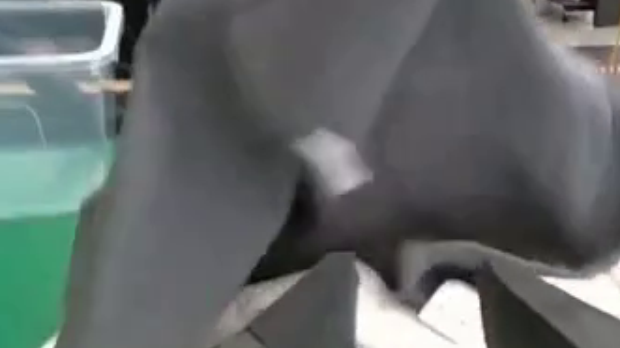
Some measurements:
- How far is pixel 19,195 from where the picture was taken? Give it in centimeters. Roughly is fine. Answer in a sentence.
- It's 55 cm away.
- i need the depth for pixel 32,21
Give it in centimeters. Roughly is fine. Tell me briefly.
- 63 cm from the camera.
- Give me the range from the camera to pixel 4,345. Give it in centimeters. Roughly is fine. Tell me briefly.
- Close to 41 cm.
